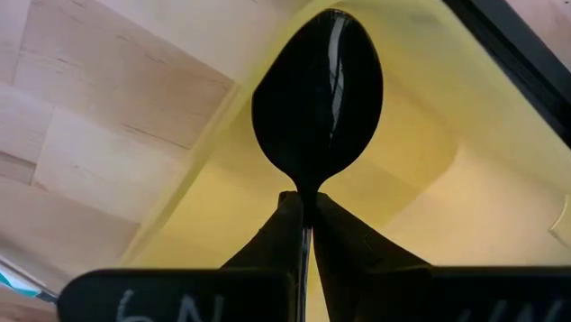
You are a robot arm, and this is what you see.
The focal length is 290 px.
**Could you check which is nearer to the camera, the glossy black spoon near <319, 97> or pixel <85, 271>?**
glossy black spoon near <319, 97>

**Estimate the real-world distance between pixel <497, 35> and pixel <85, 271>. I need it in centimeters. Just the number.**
22.9

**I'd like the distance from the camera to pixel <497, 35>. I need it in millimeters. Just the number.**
116

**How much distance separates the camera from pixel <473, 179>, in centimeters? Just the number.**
15.5

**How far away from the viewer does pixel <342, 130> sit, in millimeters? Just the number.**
96

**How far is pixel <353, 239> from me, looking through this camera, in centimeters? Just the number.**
7.0

